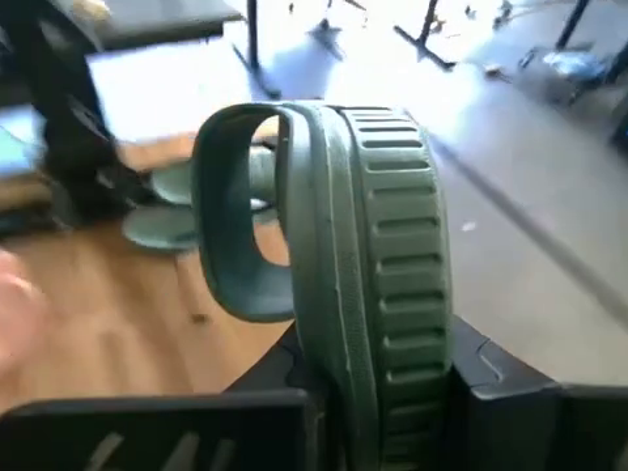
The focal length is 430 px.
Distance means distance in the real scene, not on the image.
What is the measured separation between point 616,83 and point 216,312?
3.73 meters

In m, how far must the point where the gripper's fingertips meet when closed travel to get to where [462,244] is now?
1.99

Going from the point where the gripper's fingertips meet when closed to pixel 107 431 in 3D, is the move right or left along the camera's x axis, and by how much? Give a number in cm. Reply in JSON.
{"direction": "left", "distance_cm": 3.3}

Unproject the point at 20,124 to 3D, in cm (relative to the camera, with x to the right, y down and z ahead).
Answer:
(-59.6, -22.4, 88.5)

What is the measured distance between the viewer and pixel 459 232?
2025 mm

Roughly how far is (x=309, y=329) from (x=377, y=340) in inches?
0.45

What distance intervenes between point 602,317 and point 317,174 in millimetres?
2095

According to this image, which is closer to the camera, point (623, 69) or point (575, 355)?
point (575, 355)

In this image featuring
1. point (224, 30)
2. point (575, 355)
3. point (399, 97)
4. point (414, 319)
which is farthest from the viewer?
point (399, 97)

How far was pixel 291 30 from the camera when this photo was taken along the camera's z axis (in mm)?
3357

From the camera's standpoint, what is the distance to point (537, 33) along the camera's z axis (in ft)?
12.09

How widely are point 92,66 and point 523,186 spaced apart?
2262 millimetres

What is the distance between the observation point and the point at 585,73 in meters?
3.01

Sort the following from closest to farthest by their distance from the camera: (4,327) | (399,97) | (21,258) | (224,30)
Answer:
(4,327) < (21,258) < (224,30) < (399,97)

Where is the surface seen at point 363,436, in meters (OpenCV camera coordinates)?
(0.008, 0.032, 0.068)

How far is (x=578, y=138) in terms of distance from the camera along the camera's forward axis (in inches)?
105.82

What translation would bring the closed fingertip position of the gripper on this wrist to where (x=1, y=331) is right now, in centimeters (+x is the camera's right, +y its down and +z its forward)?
(-38.7, 9.6, 41.0)

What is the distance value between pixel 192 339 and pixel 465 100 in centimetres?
281.2

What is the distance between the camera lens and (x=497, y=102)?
290.5 centimetres

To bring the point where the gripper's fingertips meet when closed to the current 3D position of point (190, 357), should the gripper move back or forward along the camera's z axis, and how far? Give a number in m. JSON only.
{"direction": "forward", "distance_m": 0.465}

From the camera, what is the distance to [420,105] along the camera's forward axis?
278.6 centimetres

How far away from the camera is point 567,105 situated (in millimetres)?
2975

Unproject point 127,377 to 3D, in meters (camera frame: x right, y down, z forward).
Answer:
(-0.237, 0.181, 0.550)

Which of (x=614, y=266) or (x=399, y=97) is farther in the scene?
(x=399, y=97)

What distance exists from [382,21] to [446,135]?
163.3cm

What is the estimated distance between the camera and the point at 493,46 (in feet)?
11.40

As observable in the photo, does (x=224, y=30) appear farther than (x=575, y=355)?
No
